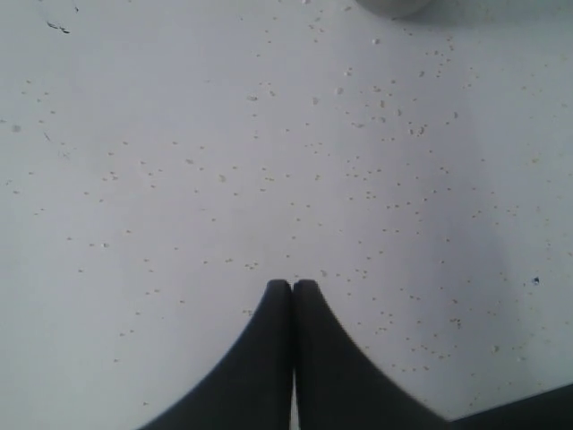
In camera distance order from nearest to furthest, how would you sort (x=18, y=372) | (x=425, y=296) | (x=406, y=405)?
(x=406, y=405) < (x=18, y=372) < (x=425, y=296)

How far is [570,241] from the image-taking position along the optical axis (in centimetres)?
31.7

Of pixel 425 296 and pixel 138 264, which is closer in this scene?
pixel 138 264

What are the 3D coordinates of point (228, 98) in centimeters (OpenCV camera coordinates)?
(-3.7, -6.4, 29.0)

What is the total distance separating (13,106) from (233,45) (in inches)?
5.49

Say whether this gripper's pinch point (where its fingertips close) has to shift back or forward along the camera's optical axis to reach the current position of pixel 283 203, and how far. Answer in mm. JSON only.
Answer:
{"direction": "forward", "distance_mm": 169}

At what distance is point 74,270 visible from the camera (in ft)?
0.87

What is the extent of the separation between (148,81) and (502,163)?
249mm

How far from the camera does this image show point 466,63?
0.32 meters

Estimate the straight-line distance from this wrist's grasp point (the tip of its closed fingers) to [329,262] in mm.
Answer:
173

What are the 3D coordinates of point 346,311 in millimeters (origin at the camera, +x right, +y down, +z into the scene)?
(40, 76, 289)

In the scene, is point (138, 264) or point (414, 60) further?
point (414, 60)

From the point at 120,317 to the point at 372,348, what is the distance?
6.29 inches

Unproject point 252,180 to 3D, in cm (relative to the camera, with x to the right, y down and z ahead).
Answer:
(-2.2, -1.0, 28.7)

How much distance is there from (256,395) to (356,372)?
0.02 meters

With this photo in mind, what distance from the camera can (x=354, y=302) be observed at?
29.0cm

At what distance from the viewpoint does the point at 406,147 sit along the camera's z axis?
305mm

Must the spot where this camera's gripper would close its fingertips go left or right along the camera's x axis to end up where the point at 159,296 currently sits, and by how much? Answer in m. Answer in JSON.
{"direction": "left", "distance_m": 0.079}

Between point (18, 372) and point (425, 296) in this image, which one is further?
point (425, 296)

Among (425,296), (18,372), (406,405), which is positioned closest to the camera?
(406,405)

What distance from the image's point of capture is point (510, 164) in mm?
316

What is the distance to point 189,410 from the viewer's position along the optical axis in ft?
0.21

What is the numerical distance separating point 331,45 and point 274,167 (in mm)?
94

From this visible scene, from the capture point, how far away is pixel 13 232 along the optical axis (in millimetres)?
263

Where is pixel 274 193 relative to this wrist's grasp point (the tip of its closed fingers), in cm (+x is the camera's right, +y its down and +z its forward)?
(-0.9, -3.3, 16.9)

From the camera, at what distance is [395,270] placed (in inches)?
11.67

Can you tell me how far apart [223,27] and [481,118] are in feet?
0.62
